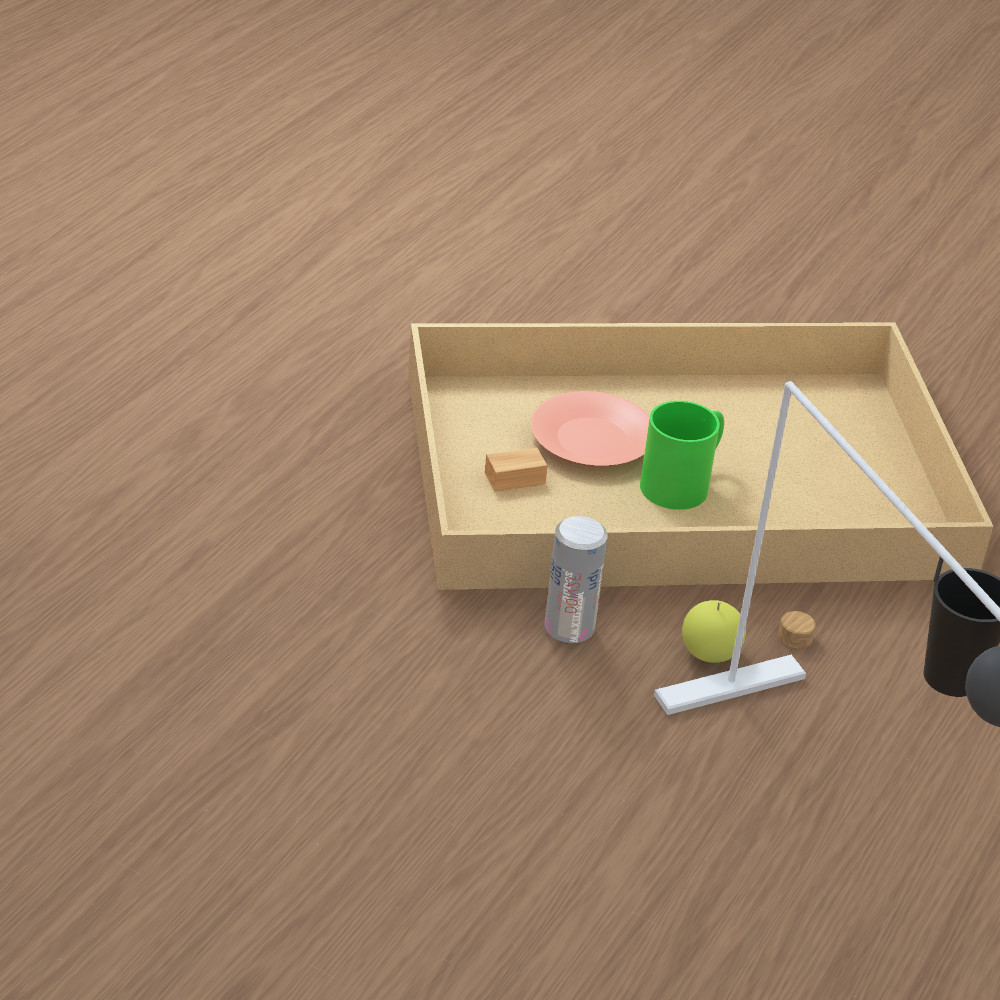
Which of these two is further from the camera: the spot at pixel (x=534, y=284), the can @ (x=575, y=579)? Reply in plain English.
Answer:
Comparing the spot at pixel (x=534, y=284) with the can @ (x=575, y=579), the object at greater depth is the spot at pixel (x=534, y=284).
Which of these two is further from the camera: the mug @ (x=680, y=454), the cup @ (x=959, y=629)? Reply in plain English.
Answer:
Comparing the mug @ (x=680, y=454) with the cup @ (x=959, y=629), the object at greater depth is the mug.
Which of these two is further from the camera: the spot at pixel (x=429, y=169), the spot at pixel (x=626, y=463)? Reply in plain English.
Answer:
Comparing the spot at pixel (x=429, y=169) with the spot at pixel (x=626, y=463), the object at greater depth is the spot at pixel (x=429, y=169).
